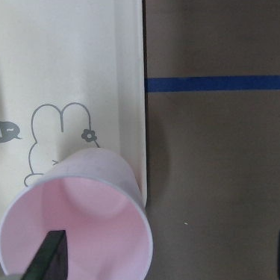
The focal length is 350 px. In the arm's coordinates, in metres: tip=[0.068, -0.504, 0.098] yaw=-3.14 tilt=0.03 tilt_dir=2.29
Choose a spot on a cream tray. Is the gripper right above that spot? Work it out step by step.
Cream tray: at (95, 30)
Where the gripper would land: (163, 172)
Gap right in the picture ≈ -0.045 m
Gap up in the picture ≈ 0.102 m
Picture right, in the arm's axes = (cos(yaw), sin(yaw)) = (cos(-3.14), sin(-3.14)) = (-1.000, -0.002)
Picture up, in the arm's axes = (-sin(yaw), cos(yaw)) = (0.002, -1.000)
Move = gap right · picture right + gap up · picture up = -0.045 · (-1.000, -0.002) + 0.102 · (0.002, -1.000) = (0.045, -0.102) m
Goal = tip + move = (0.068, -0.504) + (0.045, -0.102) = (0.113, -0.606) m
Distance to move = √(0.045² + (-0.102)²) = 0.111 m
Lined up (within 0.02 m)? 0.111 ≥ 0.02, so no
